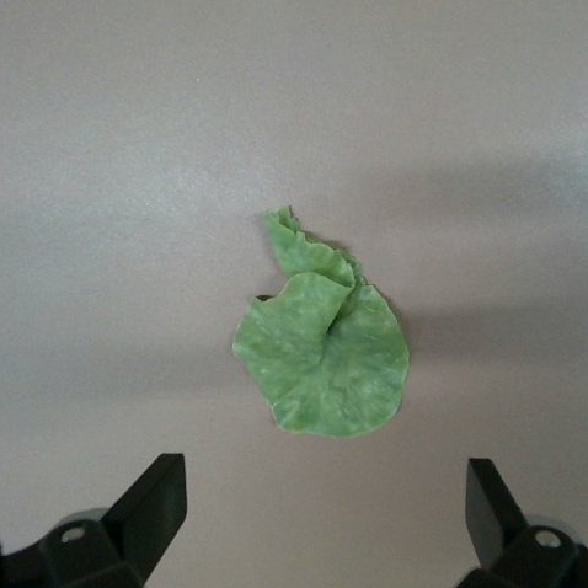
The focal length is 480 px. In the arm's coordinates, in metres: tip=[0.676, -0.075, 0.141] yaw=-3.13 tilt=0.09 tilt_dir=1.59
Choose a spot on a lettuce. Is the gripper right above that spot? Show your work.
Lettuce: at (324, 347)
Spot straight below the gripper: (340, 356)
Offset right in the picture ≈ -0.010 m
Offset up in the picture ≈ 0.007 m
Picture right, in the arm's axes = (cos(yaw), sin(yaw)) = (cos(-3.13), sin(-3.13)) = (-1.000, -0.012)
Picture up, in the arm's axes = (-sin(yaw), cos(yaw)) = (0.012, -1.000)
Move = offset right × picture right + offset up × picture up = -0.010 × (-1.000, -0.012) + 0.007 × (0.012, -1.000) = (0.010, -0.007) m
New position = tip + move = (0.676, -0.075) + (0.010, -0.007) = (0.686, -0.082) m
Length of the move = √(0.010² + (-0.007)²) = 0.012 m
Lined up (within 0.02 m)? 0.012 < 0.02, so yes
